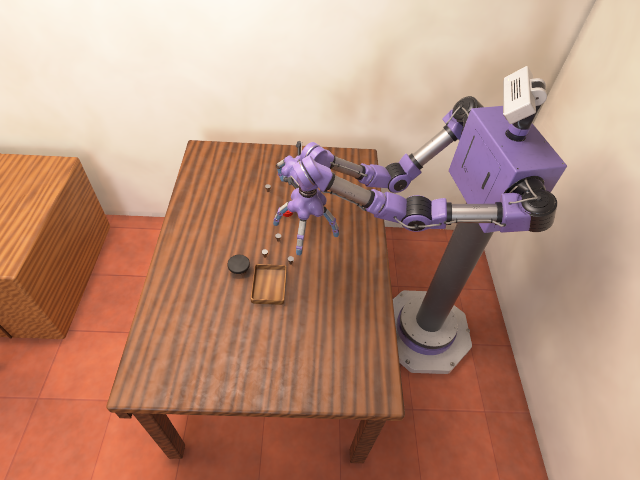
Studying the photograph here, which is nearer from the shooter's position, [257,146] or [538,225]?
[538,225]

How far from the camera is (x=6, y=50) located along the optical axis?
2150 mm

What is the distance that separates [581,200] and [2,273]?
8.530 ft

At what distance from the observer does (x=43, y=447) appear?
211.9 centimetres

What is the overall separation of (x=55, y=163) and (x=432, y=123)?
2082 millimetres

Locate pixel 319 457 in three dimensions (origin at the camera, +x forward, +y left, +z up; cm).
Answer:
(215.8, 0.2, -104.5)

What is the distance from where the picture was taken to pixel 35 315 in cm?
225.3

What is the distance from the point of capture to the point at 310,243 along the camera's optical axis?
1.960 m

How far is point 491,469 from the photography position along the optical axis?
85.26 inches

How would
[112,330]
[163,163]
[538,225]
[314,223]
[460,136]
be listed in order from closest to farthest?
[538,225] < [460,136] < [314,223] < [112,330] < [163,163]

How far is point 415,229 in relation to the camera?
151.3 centimetres

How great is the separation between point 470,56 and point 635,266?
1.180 m

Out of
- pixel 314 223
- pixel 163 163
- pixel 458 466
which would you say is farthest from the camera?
pixel 163 163

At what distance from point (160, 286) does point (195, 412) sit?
0.530 m

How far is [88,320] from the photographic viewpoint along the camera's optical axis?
2.545 metres

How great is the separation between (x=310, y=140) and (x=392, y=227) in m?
0.929

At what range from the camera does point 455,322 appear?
2507 mm

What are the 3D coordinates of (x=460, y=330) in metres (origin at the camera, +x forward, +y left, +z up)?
(2.583, -0.808, -0.520)

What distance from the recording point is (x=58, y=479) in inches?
80.29

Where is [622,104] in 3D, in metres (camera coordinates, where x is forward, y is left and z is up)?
(1.753, -1.181, 0.529)

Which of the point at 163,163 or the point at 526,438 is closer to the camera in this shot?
the point at 526,438

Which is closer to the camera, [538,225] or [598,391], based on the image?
[538,225]

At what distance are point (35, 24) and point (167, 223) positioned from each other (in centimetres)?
110.7
